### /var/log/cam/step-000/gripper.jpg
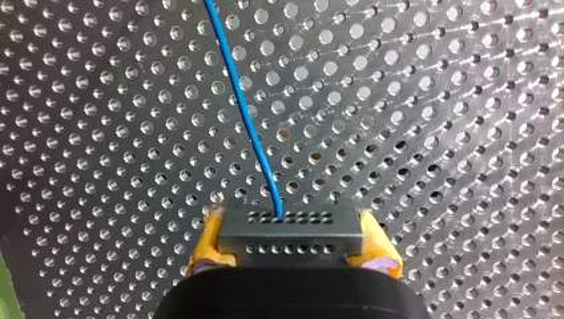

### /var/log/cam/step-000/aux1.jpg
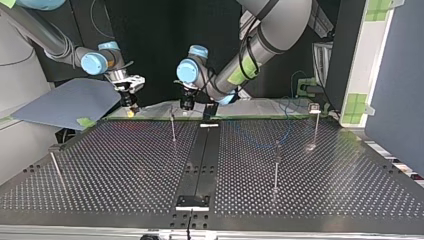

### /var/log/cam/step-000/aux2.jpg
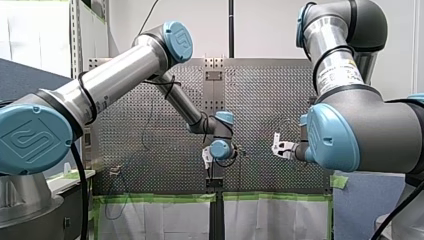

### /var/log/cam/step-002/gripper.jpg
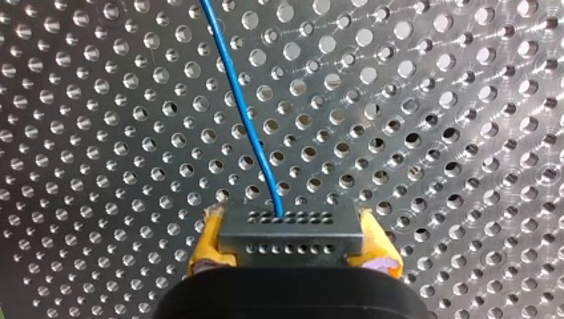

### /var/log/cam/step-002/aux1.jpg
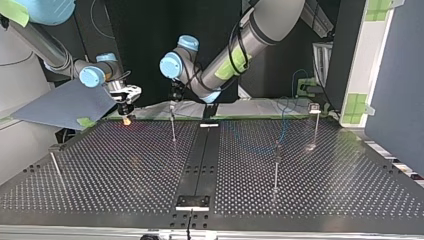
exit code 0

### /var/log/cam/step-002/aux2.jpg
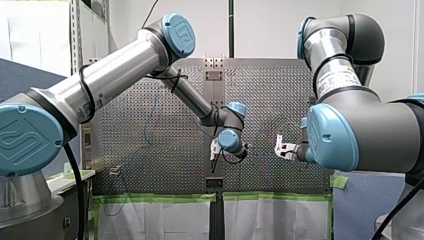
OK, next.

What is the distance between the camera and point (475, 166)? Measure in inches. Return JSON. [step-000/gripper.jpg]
{"value_in": 10.9}

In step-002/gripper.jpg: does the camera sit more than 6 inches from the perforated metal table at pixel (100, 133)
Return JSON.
{"value": true}

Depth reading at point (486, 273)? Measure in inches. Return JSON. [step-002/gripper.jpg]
{"value_in": 9.8}

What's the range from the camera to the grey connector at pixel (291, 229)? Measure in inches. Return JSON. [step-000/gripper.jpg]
{"value_in": 4.5}

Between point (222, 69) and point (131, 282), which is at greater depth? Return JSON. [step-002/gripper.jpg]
{"value": "point (131, 282)"}

